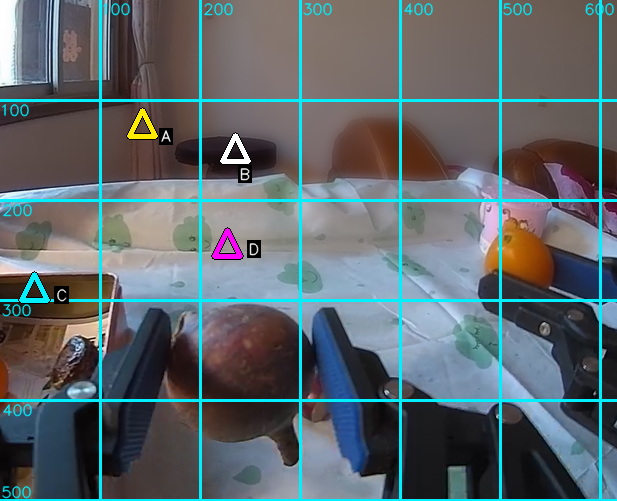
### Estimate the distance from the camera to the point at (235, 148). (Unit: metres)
2.05

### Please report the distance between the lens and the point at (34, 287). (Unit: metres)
0.24

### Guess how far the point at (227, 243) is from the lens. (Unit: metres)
0.43

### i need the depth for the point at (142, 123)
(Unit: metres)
2.10

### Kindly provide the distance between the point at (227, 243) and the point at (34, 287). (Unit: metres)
0.22

